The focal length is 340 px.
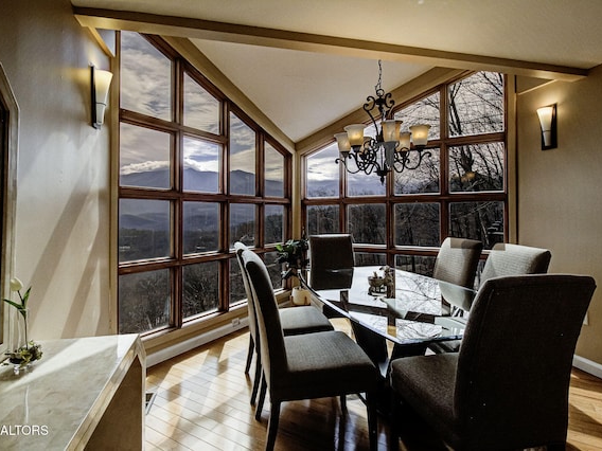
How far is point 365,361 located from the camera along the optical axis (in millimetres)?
1897

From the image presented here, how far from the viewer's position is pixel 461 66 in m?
2.69

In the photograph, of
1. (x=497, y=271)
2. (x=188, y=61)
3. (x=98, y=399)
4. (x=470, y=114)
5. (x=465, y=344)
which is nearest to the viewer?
(x=98, y=399)

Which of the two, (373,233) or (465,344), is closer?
(465,344)

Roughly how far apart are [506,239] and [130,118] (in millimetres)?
3888

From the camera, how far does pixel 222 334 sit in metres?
3.68

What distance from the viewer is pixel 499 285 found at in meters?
1.26

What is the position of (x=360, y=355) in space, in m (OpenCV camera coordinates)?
(0.35, 0.75, 1.96)

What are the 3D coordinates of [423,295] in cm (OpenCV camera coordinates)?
(96, 55, 267)

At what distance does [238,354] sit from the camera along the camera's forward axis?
3243 mm

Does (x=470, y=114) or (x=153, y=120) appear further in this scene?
(x=470, y=114)

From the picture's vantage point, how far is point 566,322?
1.37 metres

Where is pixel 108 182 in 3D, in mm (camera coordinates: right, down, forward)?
(-1474, -328, 2526)

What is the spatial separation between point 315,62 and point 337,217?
2207 mm

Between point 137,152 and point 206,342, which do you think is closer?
point 137,152

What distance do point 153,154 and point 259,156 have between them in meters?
1.70

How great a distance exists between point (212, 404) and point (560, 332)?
2.11 metres

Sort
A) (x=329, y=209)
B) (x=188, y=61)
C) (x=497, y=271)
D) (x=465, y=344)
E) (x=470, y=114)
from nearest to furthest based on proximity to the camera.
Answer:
(x=465, y=344) → (x=497, y=271) → (x=188, y=61) → (x=470, y=114) → (x=329, y=209)

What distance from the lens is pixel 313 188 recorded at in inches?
203

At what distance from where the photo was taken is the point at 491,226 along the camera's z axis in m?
3.80

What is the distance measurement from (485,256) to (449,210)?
0.65 metres

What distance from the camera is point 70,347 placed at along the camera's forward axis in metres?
1.43

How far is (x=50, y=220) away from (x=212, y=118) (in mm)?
2345
